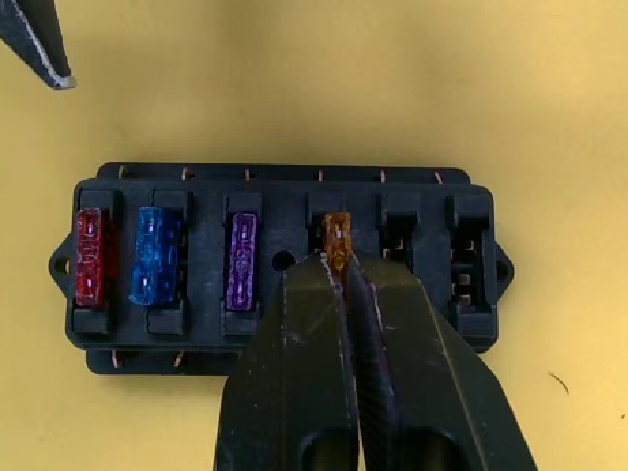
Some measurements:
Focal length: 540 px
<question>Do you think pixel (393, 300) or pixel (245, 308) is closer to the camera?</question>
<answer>pixel (393, 300)</answer>
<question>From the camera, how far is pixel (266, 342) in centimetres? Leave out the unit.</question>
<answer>7.0</answer>
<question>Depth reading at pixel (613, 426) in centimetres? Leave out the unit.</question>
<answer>12.6</answer>
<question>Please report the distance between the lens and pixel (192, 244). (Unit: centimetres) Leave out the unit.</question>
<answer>11.6</answer>
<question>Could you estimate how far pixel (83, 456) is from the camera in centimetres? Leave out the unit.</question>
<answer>12.3</answer>
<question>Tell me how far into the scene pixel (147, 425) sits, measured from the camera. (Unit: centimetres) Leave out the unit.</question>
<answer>12.4</answer>
